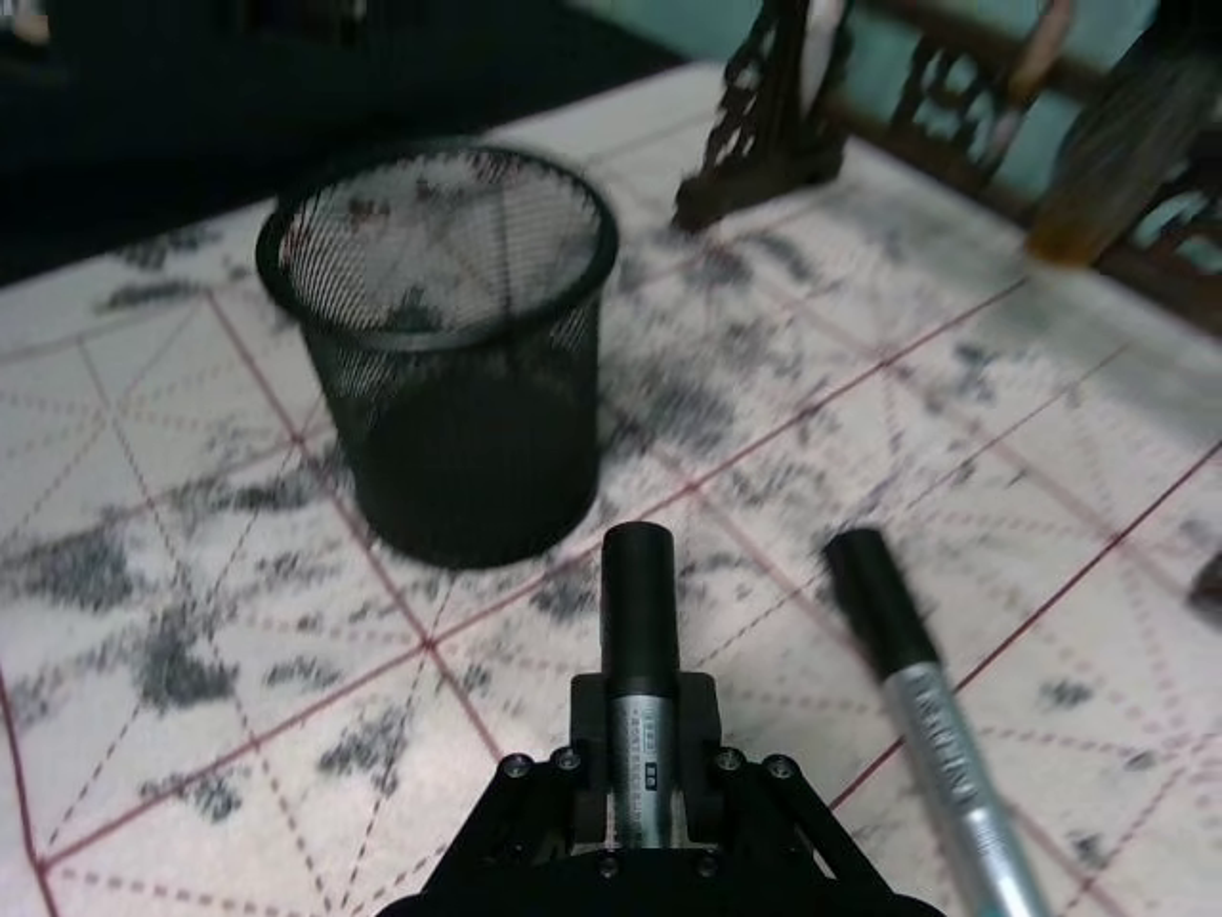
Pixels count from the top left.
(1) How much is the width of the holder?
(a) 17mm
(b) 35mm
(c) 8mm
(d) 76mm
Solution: (d)
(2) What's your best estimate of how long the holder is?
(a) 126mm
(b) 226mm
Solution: (a)
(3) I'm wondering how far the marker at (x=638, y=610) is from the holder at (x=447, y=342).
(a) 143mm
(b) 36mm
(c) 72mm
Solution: (c)
